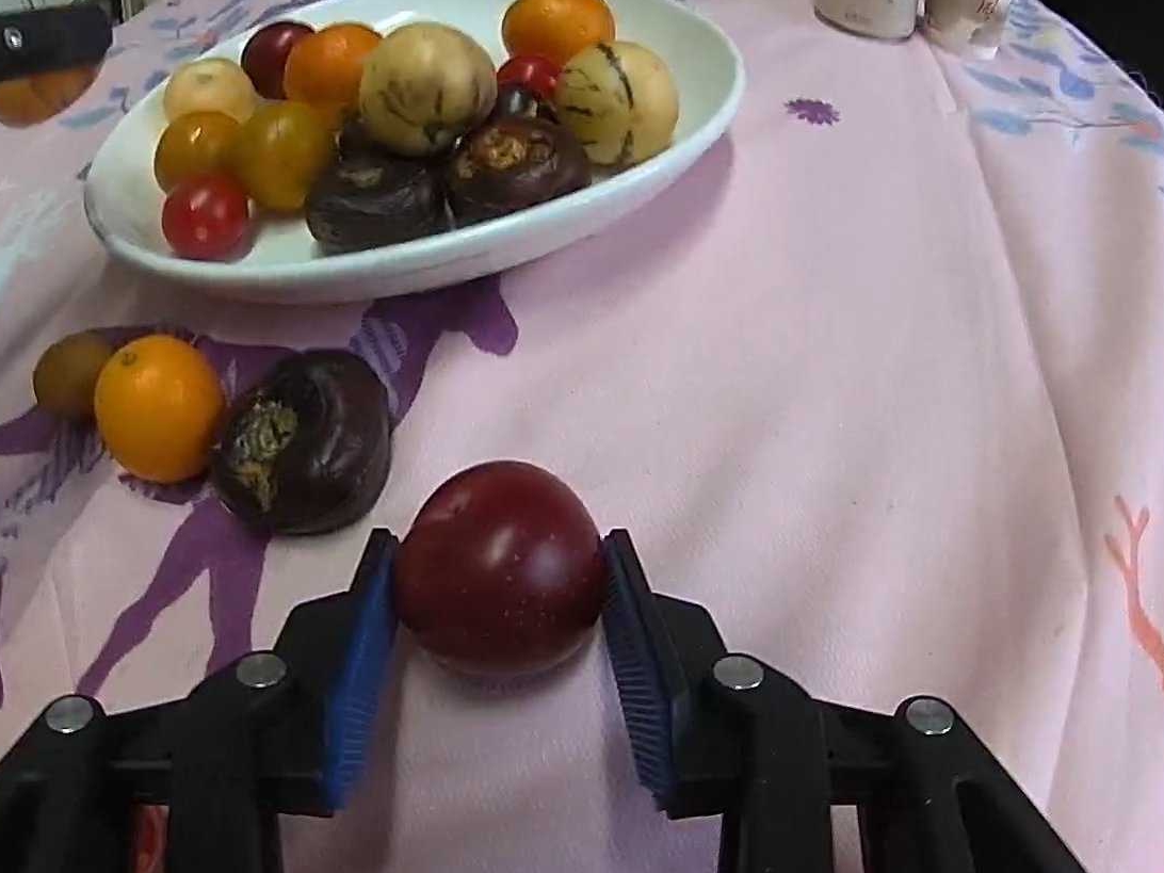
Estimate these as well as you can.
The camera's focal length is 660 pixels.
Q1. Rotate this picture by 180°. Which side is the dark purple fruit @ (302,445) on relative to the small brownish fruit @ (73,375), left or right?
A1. left

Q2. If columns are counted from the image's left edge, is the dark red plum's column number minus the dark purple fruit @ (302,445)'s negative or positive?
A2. positive

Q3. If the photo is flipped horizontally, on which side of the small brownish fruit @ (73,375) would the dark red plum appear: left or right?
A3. left

